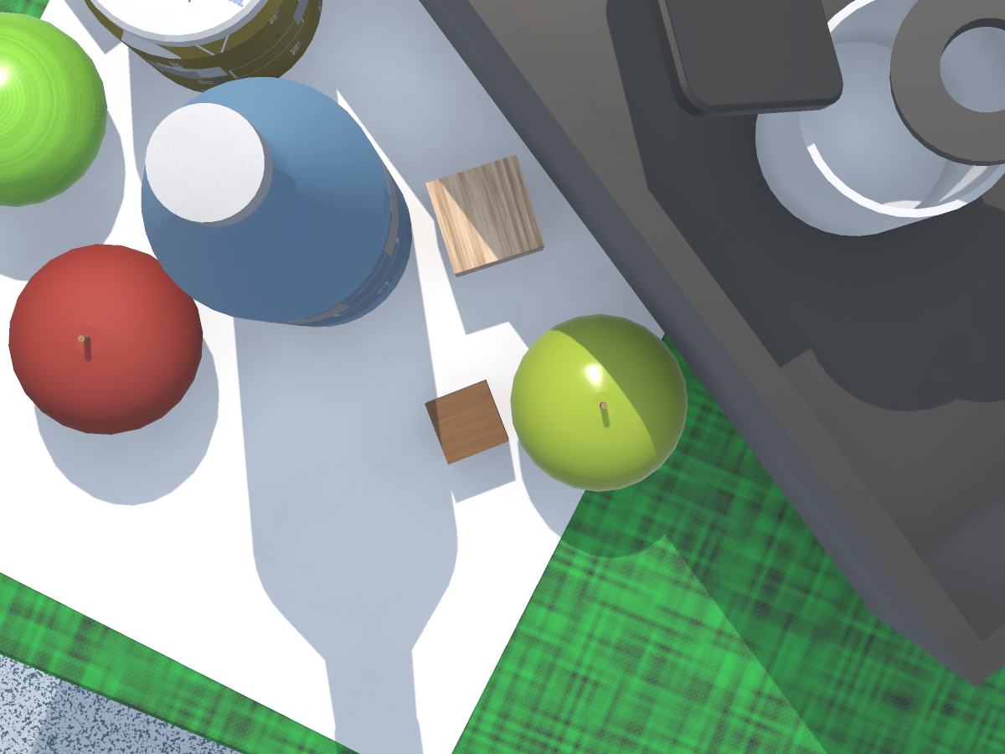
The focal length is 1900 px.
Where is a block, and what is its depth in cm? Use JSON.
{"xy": [466, 421], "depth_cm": 75.3}
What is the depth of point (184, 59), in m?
0.68
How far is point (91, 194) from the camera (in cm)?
77.7
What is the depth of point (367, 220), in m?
0.58
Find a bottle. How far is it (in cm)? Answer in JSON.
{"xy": [274, 205], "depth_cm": 51.6}
